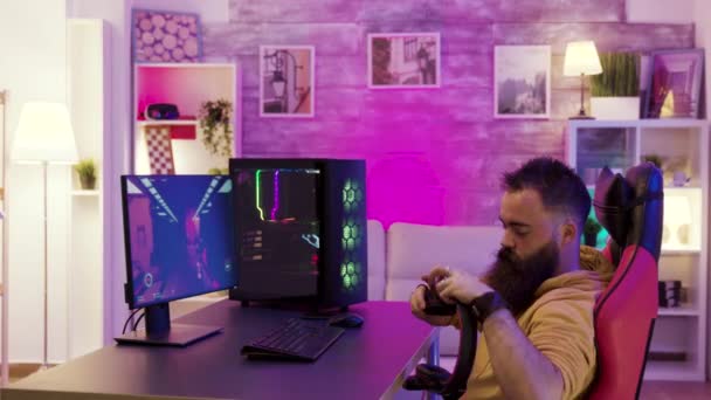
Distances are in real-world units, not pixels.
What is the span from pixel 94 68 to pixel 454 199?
2408 mm

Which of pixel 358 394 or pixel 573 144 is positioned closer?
pixel 358 394

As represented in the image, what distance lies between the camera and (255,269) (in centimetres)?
291

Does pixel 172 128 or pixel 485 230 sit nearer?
pixel 485 230

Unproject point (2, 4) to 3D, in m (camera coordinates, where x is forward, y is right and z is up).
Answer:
(5.45, -2.19, 1.21)

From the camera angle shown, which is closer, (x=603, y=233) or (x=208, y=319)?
(x=208, y=319)

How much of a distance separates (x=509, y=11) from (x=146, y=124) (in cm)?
242

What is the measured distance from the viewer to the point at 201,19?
18.7 ft

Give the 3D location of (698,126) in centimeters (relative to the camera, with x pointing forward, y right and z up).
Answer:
(521, 204, 43)

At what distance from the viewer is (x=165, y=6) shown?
5707 mm

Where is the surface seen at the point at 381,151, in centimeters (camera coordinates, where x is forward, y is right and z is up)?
(567, 17, 31)

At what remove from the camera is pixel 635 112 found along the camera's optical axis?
535cm

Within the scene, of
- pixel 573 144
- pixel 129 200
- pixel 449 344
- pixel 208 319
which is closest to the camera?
pixel 129 200

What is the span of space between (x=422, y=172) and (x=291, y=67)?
109 cm

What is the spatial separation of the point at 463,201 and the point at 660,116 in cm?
132

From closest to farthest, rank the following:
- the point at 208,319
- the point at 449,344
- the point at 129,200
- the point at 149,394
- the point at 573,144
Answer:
the point at 149,394
the point at 129,200
the point at 208,319
the point at 449,344
the point at 573,144

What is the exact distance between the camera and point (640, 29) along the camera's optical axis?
555 centimetres

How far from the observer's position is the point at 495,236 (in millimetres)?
4637

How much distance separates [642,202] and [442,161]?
3837 millimetres

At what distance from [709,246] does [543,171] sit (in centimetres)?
364

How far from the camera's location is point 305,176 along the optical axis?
9.50 ft

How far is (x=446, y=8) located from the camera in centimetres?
561

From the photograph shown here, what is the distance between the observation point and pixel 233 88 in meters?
5.56
